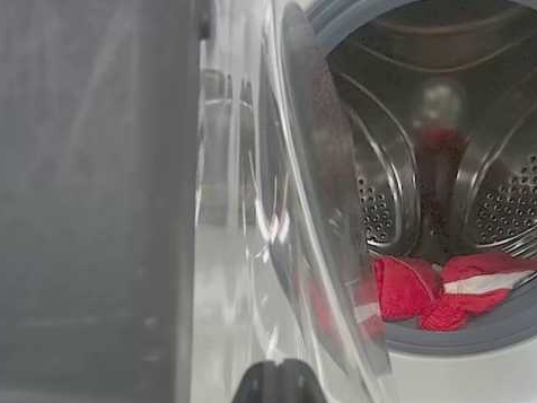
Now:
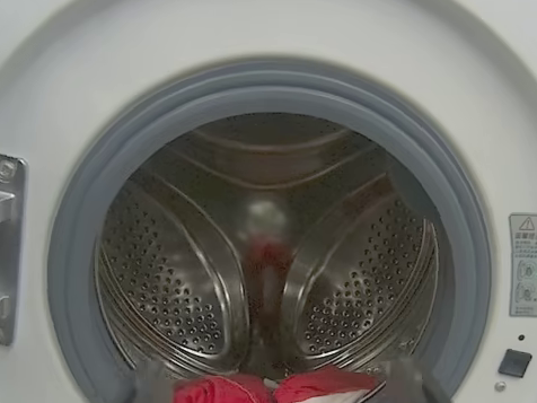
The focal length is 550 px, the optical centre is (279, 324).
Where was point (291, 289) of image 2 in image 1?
[464, 176]
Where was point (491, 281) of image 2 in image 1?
out of view
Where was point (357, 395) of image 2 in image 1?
[521, 275]
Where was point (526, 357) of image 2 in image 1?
out of view
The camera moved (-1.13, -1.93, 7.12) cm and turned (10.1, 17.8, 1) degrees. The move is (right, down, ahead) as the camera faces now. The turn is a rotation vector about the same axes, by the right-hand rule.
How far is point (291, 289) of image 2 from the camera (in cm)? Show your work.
Match in image 1: (464, 176)
Lens distortion: small
Corrected for the turn = (464, 176) rotated by (-10.1, -17.8, -1) degrees = (282, 280)
Shift in x = 282 - 291 = -9 px, too small to triangulate
Depth by eye: about 78.0 cm
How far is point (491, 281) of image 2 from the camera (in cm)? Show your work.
Match in image 1: out of view, so can't triangulate
Depth by eye: about 42.6 cm
